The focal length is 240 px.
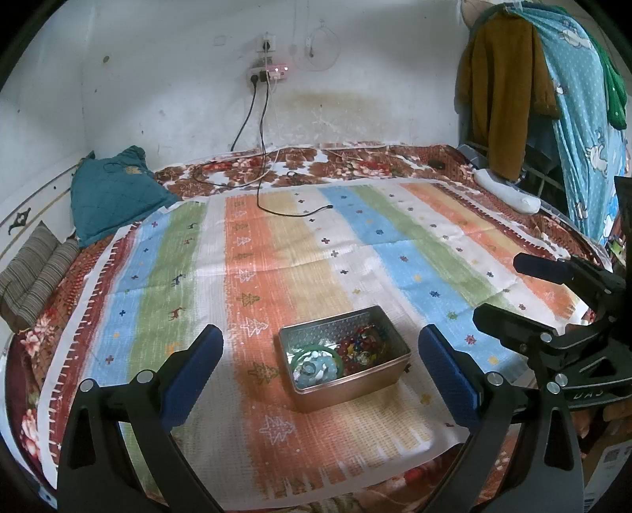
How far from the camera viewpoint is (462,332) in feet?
1.12

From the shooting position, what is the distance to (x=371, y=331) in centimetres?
33.5

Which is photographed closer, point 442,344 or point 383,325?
point 442,344

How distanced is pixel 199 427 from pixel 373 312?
0.27 m

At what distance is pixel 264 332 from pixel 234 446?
0.18m

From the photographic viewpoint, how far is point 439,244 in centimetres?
56.2

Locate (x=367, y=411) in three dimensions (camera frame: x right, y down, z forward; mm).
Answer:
(58, 184, 250)

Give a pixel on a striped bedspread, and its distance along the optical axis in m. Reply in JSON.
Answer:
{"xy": [300, 252], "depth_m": 0.518}

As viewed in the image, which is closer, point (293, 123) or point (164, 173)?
point (164, 173)

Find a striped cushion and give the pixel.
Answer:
(35, 272)

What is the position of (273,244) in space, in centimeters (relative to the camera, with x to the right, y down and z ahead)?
(-10.5, -3.6, 54.2)

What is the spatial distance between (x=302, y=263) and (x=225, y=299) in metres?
0.17

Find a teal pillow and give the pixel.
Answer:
(110,193)

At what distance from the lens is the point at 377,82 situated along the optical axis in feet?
3.11

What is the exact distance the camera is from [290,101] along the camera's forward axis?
36.58 inches

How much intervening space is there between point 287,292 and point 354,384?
0.22 metres

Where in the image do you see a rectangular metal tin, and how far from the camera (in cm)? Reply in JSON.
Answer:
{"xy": [385, 377], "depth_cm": 26.0}

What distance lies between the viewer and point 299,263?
0.49 meters

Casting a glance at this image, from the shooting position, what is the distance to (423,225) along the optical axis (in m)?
0.63

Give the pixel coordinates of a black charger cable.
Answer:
[290,215]

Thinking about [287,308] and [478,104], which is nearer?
[287,308]

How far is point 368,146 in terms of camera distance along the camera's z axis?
111.9 centimetres
